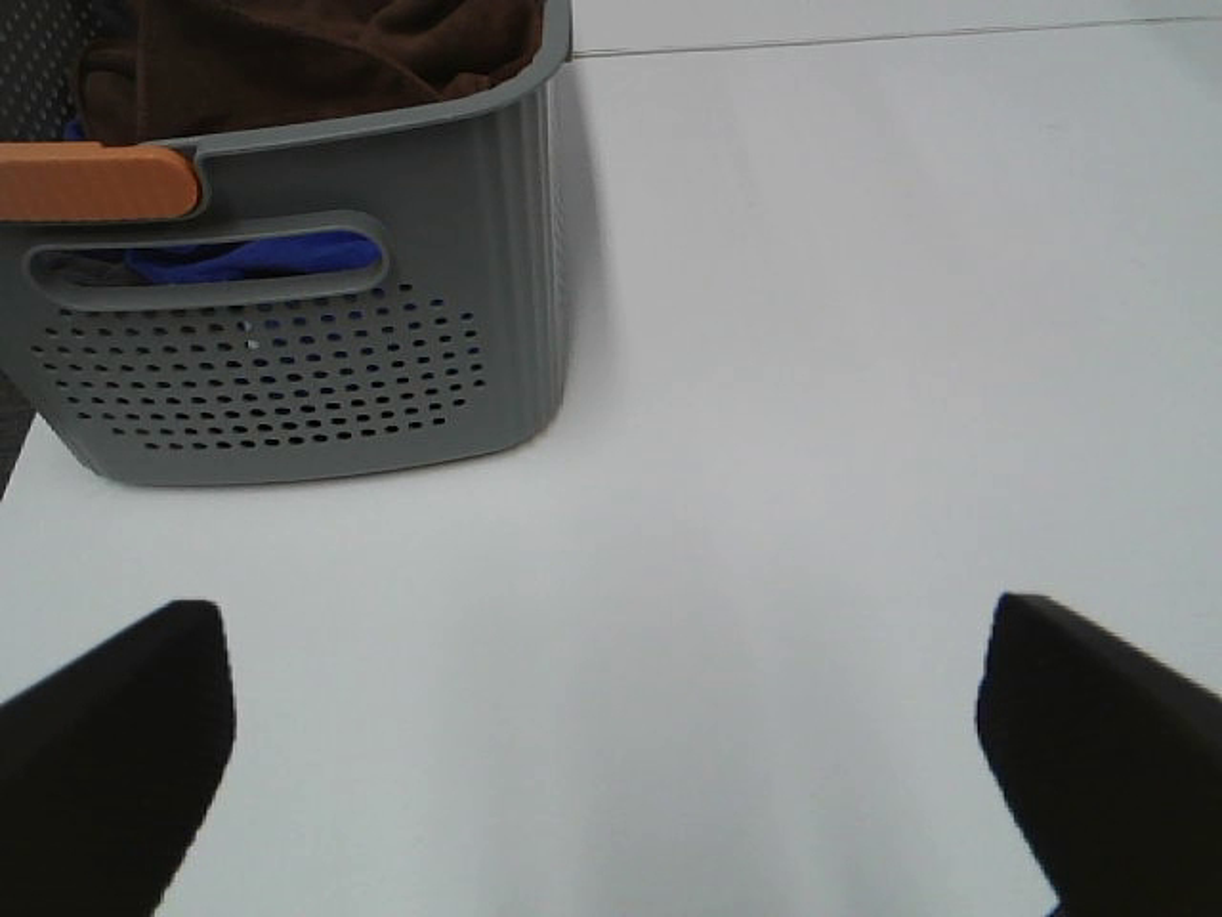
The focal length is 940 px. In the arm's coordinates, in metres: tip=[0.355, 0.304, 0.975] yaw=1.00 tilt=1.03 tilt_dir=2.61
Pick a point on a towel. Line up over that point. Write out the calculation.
Towel: pixel (327, 58)
Going straight down, the gripper lands: below the picture
Gap right in the picture ≈ -0.144 m
Gap up in the picture ≈ 0.379 m
Picture right, in the arm's axes = (cos(yaw), sin(yaw)) = (cos(1.00), sin(1.00)) = (0.540, 0.841)
Picture up, in the arm's axes = (-sin(yaw), cos(yaw)) = (-0.841, 0.540)
Move = gap right · picture right + gap up · picture up = -0.144 · (0.540, 0.841) + 0.379 · (-0.841, 0.540) = (-0.396, 0.084) m
New position = tip + move = (0.355, 0.304) + (-0.396, 0.084) = (-0.041, 0.388) m
Length of the move = √((-0.396)² + 0.084²) = 0.405 m
Lined up already (within 0.02 m)? 0.405 ≥ 0.02, so no
